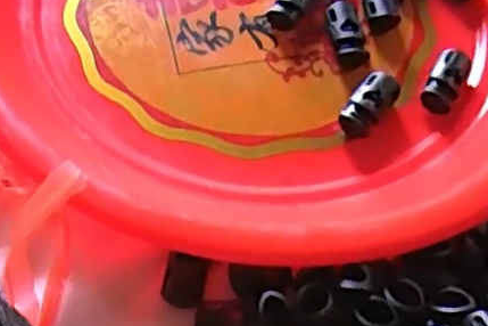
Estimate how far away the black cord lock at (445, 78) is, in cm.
28.1
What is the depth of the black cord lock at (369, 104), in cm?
27.5
